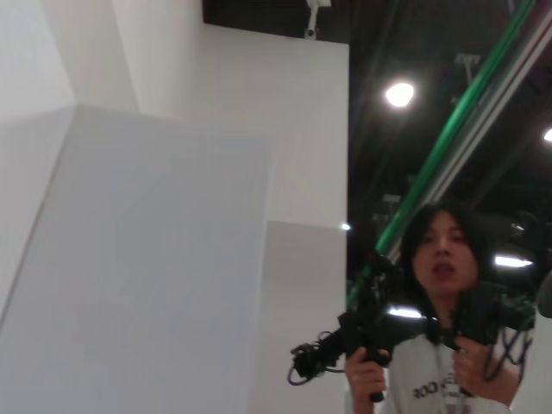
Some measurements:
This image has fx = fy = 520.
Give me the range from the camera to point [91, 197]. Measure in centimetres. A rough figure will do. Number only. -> 91
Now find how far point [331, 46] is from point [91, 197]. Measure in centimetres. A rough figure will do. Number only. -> 201
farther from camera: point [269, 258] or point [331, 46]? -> point [331, 46]
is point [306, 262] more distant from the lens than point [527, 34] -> Nope
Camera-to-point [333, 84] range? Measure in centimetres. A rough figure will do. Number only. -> 253
